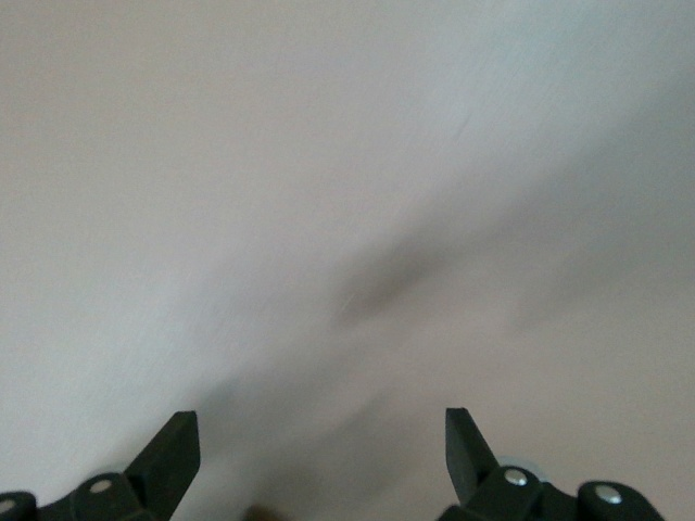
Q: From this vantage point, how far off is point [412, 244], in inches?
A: 8.4 inches
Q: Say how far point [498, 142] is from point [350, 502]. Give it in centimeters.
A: 21.1 centimeters
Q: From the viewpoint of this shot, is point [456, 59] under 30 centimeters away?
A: yep
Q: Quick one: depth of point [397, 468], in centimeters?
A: 23.3 centimeters
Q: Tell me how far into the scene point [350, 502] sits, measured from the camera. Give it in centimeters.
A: 23.9 centimeters
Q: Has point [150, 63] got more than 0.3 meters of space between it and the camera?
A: nope
